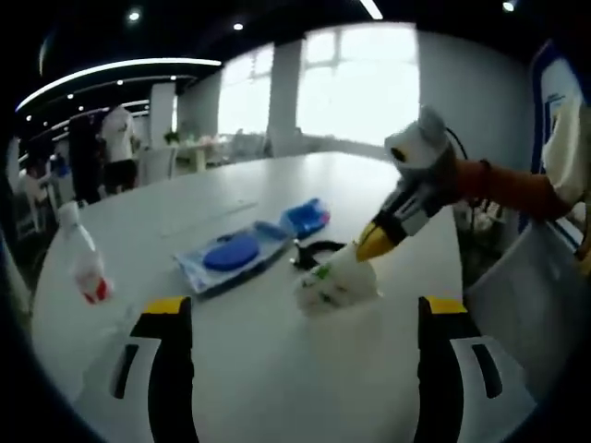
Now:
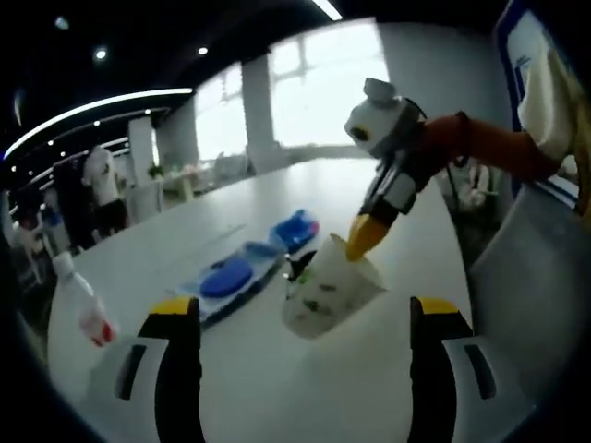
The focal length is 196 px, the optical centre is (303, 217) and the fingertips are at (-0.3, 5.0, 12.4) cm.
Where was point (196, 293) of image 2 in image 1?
[199, 264]
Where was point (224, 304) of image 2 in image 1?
[228, 278]
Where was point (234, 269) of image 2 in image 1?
[240, 246]
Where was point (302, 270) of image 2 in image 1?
[313, 261]
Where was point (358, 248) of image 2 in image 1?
[367, 254]
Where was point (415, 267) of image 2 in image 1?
[416, 275]
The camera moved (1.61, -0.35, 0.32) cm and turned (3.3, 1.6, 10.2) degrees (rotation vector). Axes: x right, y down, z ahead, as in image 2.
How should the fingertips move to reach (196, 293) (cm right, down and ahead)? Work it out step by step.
Same point in image 1: (199, 264)
Lens distortion: too large to triangulate
Estimated depth ≈ 27.8 cm
Right of the camera ≈ -18.1 cm
Down from the camera ≈ 13.0 cm
Offset = (right, down, depth) - fingertips = (-18.1, 13.0, 27.8) - (-0.3, 5.0, 12.4) = (-17.8, 8.0, 15.4) cm
Is that point where the fingertips would close? no
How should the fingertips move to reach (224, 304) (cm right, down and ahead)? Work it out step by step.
Same point in image 1: (228, 278)
Lens distortion: too large to triangulate
Estimated depth ≈ 25.1 cm
Right of the camera ≈ -11.5 cm
Down from the camera ≈ 12.7 cm
Offset = (right, down, depth) - fingertips = (-11.5, 12.7, 25.1) - (-0.3, 5.0, 12.4) = (-11.2, 7.7, 12.7) cm
Is that point where the fingertips would close? no
